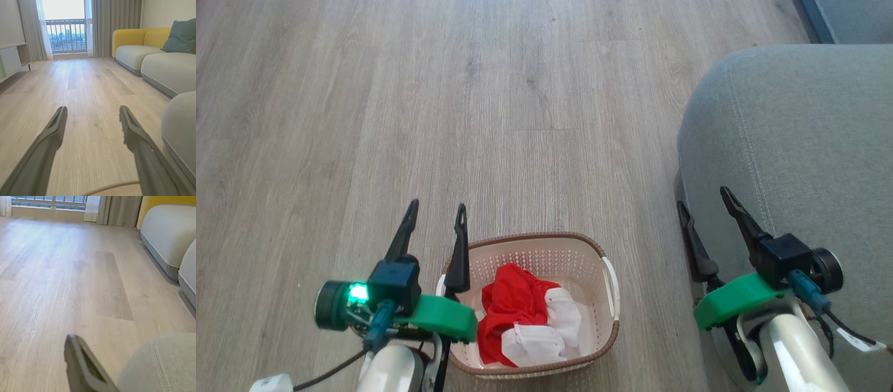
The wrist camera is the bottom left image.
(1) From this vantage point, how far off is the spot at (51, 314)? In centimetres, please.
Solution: 127.9 cm
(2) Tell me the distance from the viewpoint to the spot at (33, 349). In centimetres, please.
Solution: 100.3 cm
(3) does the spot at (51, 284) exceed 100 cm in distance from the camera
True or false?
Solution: true
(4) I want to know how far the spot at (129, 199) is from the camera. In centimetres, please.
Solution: 357.1 cm
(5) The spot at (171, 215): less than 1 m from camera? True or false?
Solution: false
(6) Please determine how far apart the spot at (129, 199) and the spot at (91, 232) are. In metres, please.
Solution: 0.761 m
